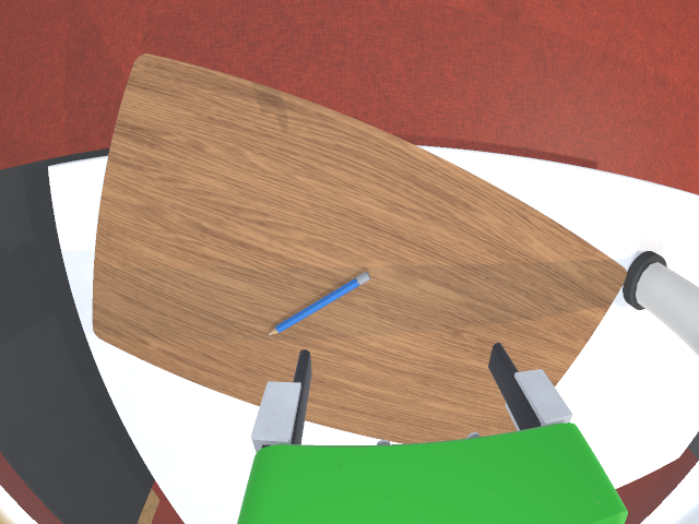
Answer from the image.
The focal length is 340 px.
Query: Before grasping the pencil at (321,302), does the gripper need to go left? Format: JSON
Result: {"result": true}
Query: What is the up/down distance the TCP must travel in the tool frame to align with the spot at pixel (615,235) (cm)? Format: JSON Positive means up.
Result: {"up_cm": 2.2}
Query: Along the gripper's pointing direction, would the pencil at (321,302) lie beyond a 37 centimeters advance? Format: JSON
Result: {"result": false}
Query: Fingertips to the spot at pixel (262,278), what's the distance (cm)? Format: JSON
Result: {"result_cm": 23.0}
